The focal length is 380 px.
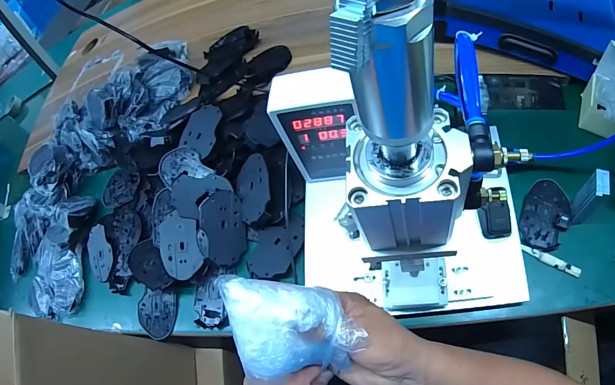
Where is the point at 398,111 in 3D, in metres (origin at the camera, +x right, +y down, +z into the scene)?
(0.037, -0.035, 0.156)

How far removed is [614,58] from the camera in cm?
43.1

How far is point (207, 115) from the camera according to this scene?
2.168 ft

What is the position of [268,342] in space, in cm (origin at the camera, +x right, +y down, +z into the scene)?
(-3.6, 11.8, 29.0)

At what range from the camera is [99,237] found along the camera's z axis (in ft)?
2.258

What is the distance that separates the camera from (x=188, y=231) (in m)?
0.593

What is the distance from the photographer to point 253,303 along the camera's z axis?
29.2cm

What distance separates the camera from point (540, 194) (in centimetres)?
49.0

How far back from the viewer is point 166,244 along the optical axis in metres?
0.584

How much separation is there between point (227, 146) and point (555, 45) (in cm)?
59.0

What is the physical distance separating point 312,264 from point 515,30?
1.666ft

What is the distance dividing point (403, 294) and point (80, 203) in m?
0.722

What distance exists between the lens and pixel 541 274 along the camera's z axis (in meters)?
0.442

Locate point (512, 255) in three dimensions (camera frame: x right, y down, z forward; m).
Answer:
(0.271, 0.080, 0.444)

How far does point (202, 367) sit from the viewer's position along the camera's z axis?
2.193ft
